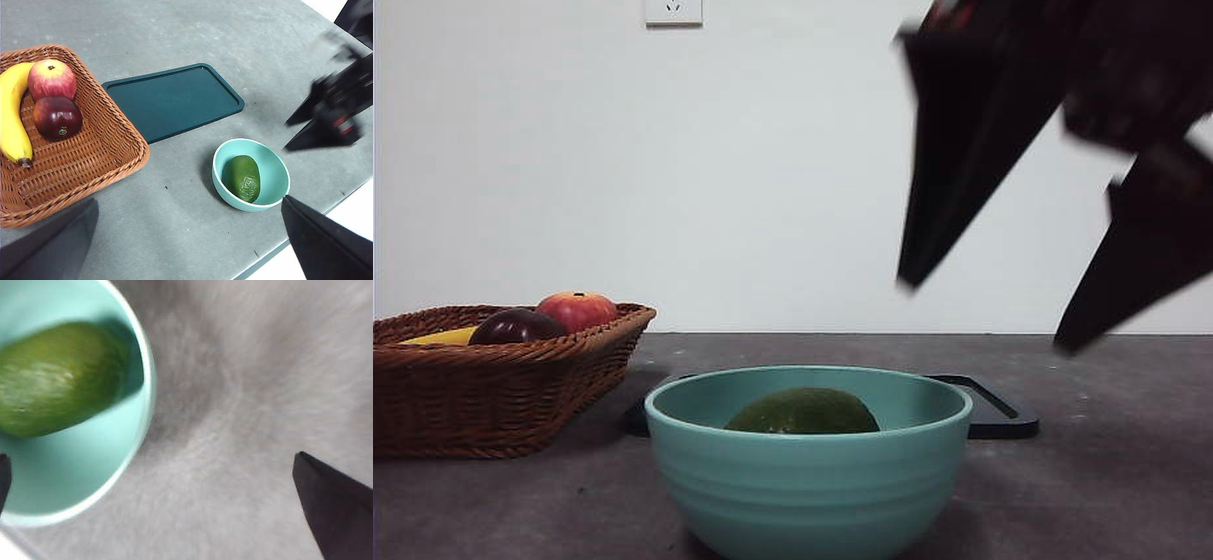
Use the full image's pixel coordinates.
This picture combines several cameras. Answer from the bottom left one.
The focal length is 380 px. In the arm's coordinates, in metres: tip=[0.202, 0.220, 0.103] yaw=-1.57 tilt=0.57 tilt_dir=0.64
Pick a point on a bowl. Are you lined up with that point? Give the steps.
Bowl: pixel (17, 297)
Where the gripper would land: (209, 441)
Offset right in the image: about -0.097 m
Offset up in the image: about 0.076 m
Image right, in the arm's axes = (cos(yaw), sin(yaw)) = (cos(-1.57), sin(-1.57)) = (0.001, -1.000)
Image up, in the arm's axes = (-sin(yaw), cos(yaw)) = (1.000, 0.001)
Move = offset right * image right + offset up * image up = -0.097 * (0.001, -1.000) + 0.076 * (1.000, 0.001) = (0.076, 0.097) m
Goal = tip + move = (0.202, 0.220) + (0.076, 0.097) = (0.278, 0.317) m
Distance to move = sqrt(0.076^2 + 0.097^2) = 0.123 m
Lined up (within 0.02 m)? 0.123 >= 0.02, so no
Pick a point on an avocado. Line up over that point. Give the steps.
Avocado: pixel (56, 378)
Where the gripper would land: (209, 441)
Offset right in the image: about -0.060 m
Offset up in the image: about 0.031 m
Image right, in the arm's axes = (cos(yaw), sin(yaw)) = (cos(-1.57), sin(-1.57)) = (0.001, -1.000)
Image up, in the arm's axes = (-sin(yaw), cos(yaw)) = (1.000, 0.001)
Move = offset right * image right + offset up * image up = -0.060 * (0.001, -1.000) + 0.031 * (1.000, 0.001) = (0.031, 0.060) m
Goal = tip + move = (0.202, 0.220) + (0.031, 0.060) = (0.233, 0.280) m
Distance to move = sqrt(0.031^2 + 0.060^2) = 0.068 m
Lined up already (within 0.02 m)? 0.068 >= 0.02, so no
